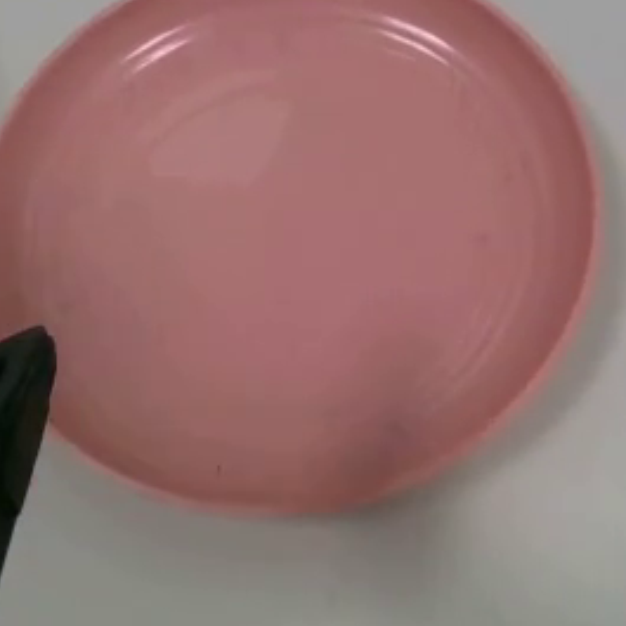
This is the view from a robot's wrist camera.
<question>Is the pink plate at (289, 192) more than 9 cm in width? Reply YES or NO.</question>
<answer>YES</answer>
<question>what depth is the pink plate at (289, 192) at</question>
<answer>It's roughly 0.232 m from the lens.</answer>
